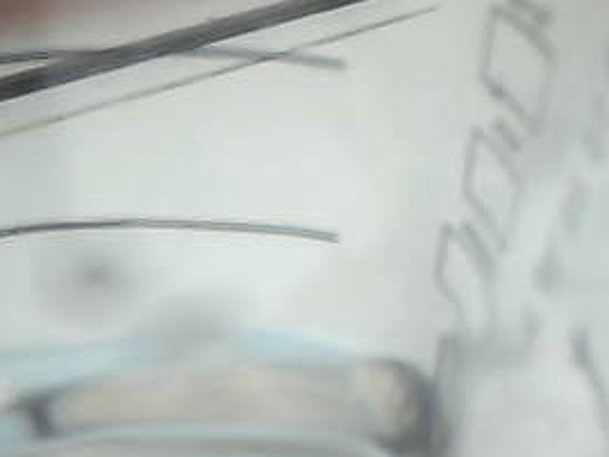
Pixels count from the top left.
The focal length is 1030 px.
camera proximity the surface at column 507, row 378 vs the surface at column 51, row 219:
the surface at column 507, row 378
camera proximity the surface at column 391, row 69 vs the surface at column 346, row 451:
the surface at column 346, row 451
measured distance the surface at column 262, row 412 to the surface at column 80, row 314:
4 cm
the surface at column 51, row 219 to the surface at column 346, row 451 straight line:
9 cm
the surface at column 80, row 314 depth from viewpoint:
19 cm
the surface at column 478, row 242 distance from lens:
18 cm
